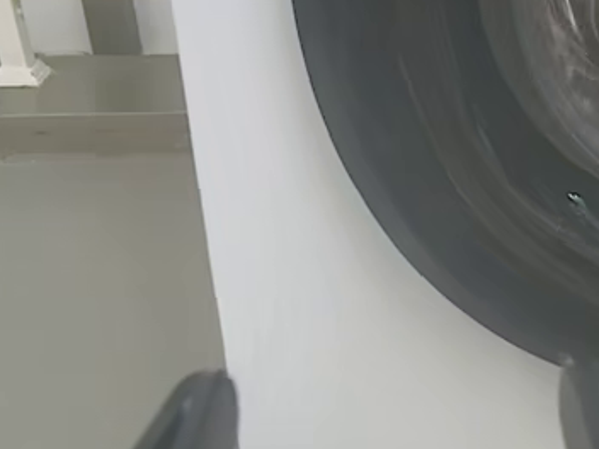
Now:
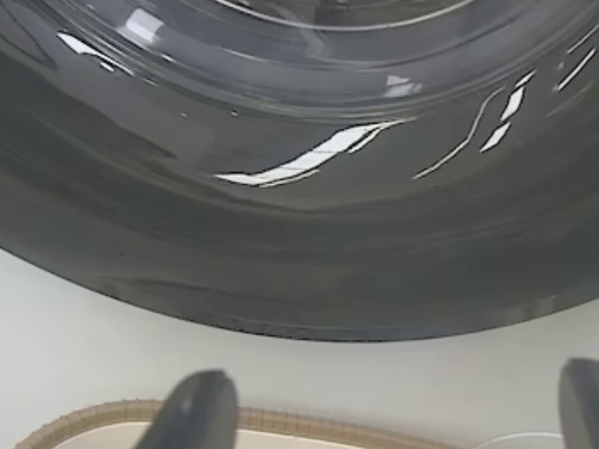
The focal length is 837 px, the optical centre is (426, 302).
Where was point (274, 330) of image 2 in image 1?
out of view
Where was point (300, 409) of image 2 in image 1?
out of view
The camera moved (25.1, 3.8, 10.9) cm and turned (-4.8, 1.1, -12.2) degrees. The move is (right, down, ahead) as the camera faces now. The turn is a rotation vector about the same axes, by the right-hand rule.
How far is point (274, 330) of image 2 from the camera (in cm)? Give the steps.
Same point in image 1: out of view, so can't triangulate
Estimated depth ~ 38.7 cm
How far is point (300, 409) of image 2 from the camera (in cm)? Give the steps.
Same point in image 1: out of view, so can't triangulate
Estimated depth ~ 48.4 cm
